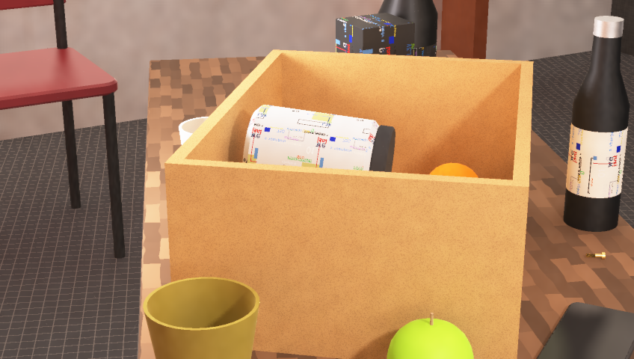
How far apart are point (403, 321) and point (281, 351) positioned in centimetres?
11.3

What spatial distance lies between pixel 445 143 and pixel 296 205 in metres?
0.404

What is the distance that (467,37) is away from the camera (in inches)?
156.75

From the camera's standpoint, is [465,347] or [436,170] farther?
[436,170]

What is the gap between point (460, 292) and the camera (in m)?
0.904

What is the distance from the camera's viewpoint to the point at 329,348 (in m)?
0.946

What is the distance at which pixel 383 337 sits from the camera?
0.932 m

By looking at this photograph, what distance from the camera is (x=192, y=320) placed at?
0.903 m

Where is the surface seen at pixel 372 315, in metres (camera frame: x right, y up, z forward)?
(0.047, -0.116, 0.927)

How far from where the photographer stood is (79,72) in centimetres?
269.9

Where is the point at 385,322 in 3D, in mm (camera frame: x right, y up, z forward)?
(58, -121, 927)

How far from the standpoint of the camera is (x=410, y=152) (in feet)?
4.200

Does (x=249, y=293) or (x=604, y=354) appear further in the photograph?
(x=604, y=354)

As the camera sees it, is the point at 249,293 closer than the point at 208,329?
No

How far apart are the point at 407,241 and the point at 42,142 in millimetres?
2909

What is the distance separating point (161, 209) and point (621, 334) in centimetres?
55.2

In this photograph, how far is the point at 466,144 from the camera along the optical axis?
4.146ft

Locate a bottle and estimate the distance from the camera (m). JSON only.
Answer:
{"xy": [598, 135], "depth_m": 1.167}
